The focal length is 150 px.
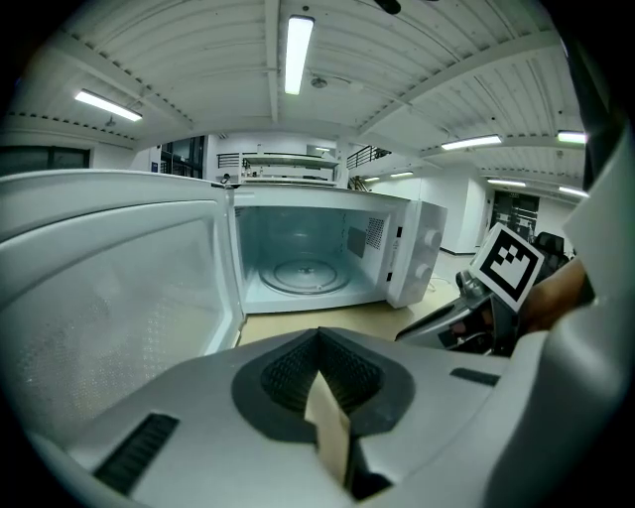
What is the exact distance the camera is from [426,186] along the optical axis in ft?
13.907

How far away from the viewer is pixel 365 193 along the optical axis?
24.4cm

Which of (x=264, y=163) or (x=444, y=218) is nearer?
(x=444, y=218)

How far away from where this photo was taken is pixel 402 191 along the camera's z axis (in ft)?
16.947

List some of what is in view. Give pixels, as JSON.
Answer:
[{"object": "round glass turntable", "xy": [303, 275]}]

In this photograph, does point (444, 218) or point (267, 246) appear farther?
point (267, 246)

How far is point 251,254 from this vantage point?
1.283ft

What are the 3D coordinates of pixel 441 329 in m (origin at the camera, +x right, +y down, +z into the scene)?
(0.134, 0.081, 0.123)

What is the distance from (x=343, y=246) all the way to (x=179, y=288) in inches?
18.13

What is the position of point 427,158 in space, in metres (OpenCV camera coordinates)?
(3.214, -2.808, 3.296)

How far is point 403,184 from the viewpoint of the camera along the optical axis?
16.568 ft

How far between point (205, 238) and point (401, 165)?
252.96 inches

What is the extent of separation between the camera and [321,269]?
42.9cm

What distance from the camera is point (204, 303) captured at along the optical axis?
0.157 metres

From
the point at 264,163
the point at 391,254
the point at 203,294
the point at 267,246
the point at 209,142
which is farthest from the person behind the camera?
the point at 209,142

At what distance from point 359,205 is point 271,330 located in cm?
28.7

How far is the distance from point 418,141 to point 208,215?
4.735 m

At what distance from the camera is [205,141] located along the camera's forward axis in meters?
3.906
